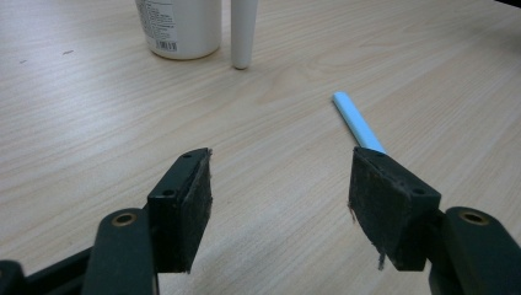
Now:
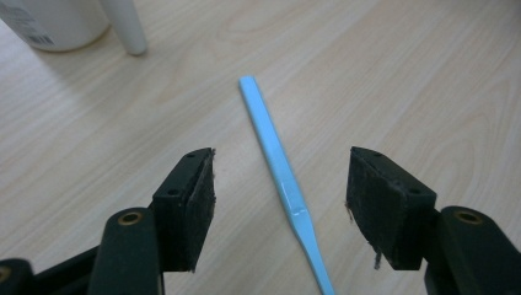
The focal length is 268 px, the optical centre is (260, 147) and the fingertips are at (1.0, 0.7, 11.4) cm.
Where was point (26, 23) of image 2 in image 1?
[165, 29]
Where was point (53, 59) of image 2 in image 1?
[169, 64]
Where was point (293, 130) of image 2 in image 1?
[388, 140]
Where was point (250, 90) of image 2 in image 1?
[345, 103]
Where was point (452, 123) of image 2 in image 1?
out of view
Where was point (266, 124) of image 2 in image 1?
[363, 129]
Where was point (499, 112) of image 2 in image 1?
out of view
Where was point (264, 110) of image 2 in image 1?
[362, 118]
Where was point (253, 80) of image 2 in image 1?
[348, 96]
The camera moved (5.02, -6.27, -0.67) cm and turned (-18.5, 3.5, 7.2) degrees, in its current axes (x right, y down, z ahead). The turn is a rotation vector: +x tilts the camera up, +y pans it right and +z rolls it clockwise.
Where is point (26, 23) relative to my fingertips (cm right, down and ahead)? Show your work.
In image 1: (165, 29)
Lens distortion: small
Corrected for the turn = (165, 29) rotated by (18.5, -3.5, -7.2) degrees = (97, -83)
Shift in y = -83 - 23 = -106 px
Pixels from centre = -83 - 147 = -230 px
Depth = (focal length · move down - pixels from centre · move ahead) / shift = (268 · (-6.27) - (-230) · (-0.67)) / (-106) = (-1680.36 - 154.1) / (-106) = -1834.46 / (-106) = 17.3 cm
Right of the camera ≈ -15.3 cm
Down from the camera ≈ -8.1 cm
Offset = (right, down, depth) - fingertips = (-15.3, -8.1, 17.3) - (1.0, 0.7, 11.4) = (-16.3, -8.8, 5.9) cm
Would the fingertips close on that exact spot? no
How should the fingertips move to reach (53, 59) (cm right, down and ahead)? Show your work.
In image 1: (169, 64)
Lens distortion: small
Corrected for the turn = (169, 64) rotated by (18.5, -3.5, -7.2) degrees = (115, -33)
Shift in y = -33 - 59 = -92 px
Pixels from centre = -33 - 147 = -180 px
Depth = (focal length · move down - pixels from centre · move ahead) / shift = (268 · (-6.27) - (-180) · (-0.67)) / (-92) = (-1680.36 - 120.6) / (-92) = -1800.96 / (-92) = 19.6 cm
Right of the camera ≈ -15.4 cm
Down from the camera ≈ -6.5 cm
Offset = (right, down, depth) - fingertips = (-15.4, -6.5, 19.6) - (1.0, 0.7, 11.4) = (-16.4, -7.2, 8.2) cm
Would the fingertips close on that exact spot? no
